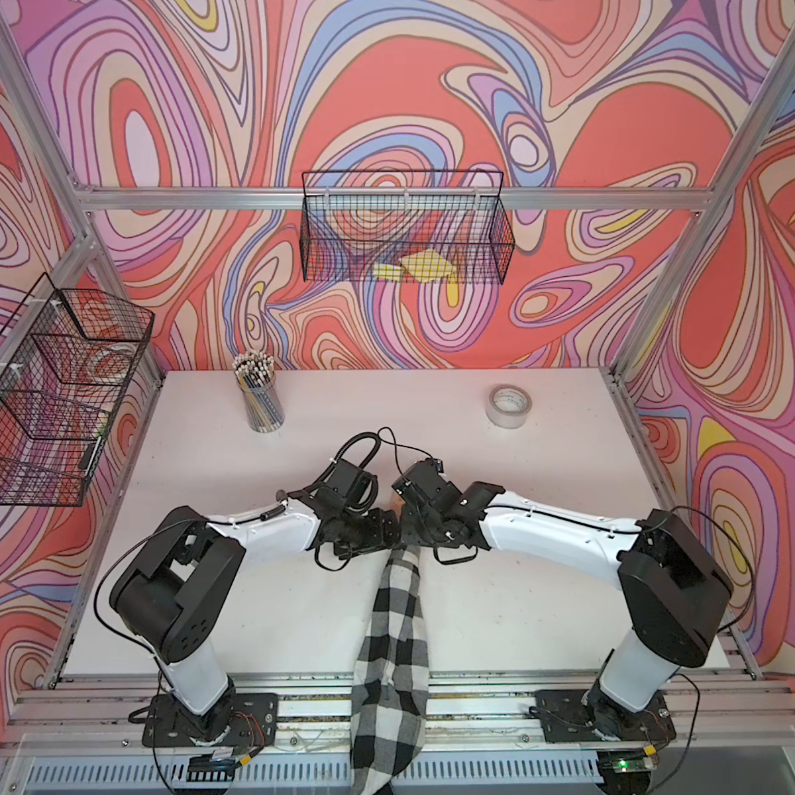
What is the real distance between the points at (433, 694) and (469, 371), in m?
0.75
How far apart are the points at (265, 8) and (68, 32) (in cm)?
29.8
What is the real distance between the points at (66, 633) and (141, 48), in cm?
98.9
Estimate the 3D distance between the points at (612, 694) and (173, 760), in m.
0.63
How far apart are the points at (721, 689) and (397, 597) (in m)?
0.55
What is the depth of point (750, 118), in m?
0.81
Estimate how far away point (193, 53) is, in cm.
76.2
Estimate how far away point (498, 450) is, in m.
1.11
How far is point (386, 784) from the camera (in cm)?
66.4
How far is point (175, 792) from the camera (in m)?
0.69
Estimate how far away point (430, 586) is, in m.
0.89
